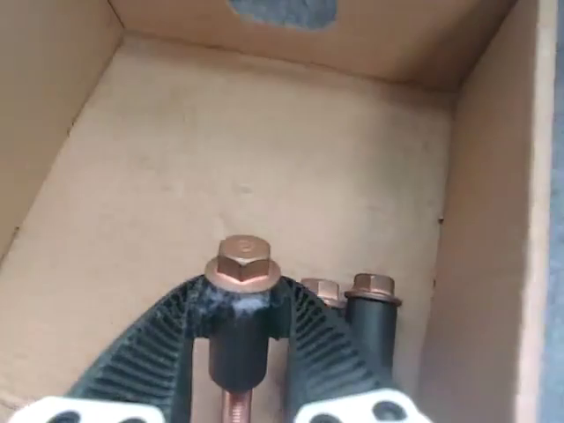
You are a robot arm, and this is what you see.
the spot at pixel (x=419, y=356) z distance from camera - 158mm
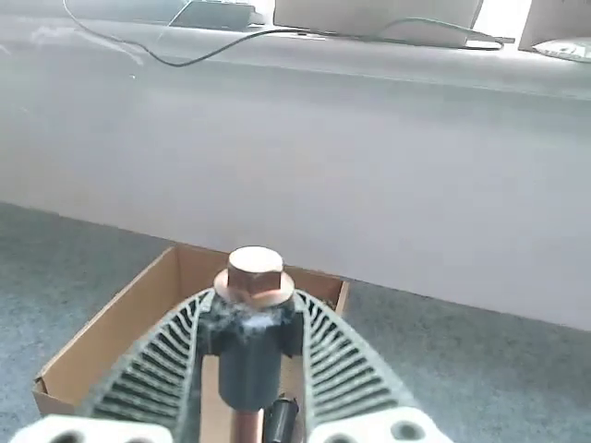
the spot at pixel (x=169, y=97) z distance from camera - 488mm
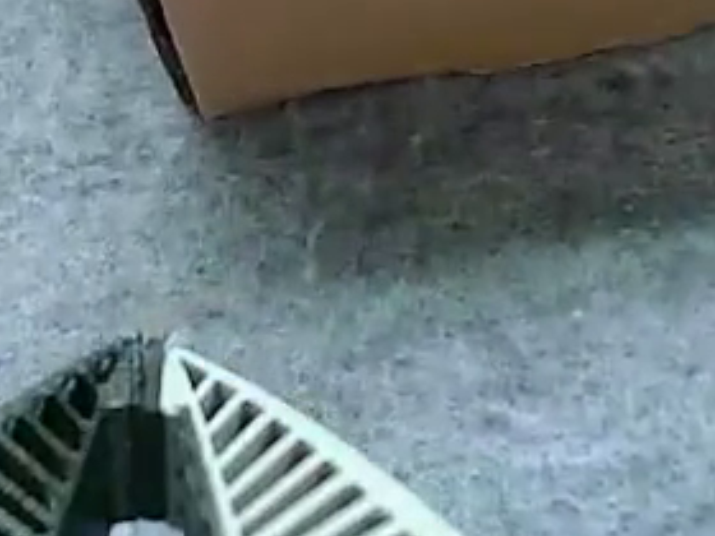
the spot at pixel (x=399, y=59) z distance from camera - 185mm
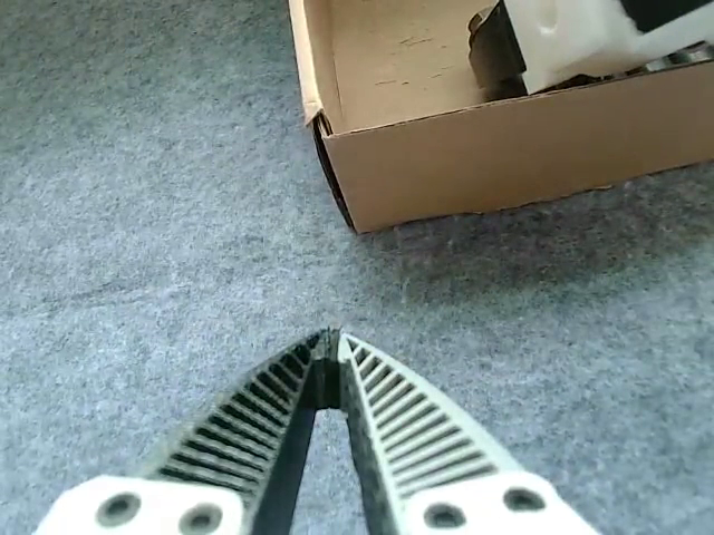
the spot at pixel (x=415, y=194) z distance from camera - 174mm
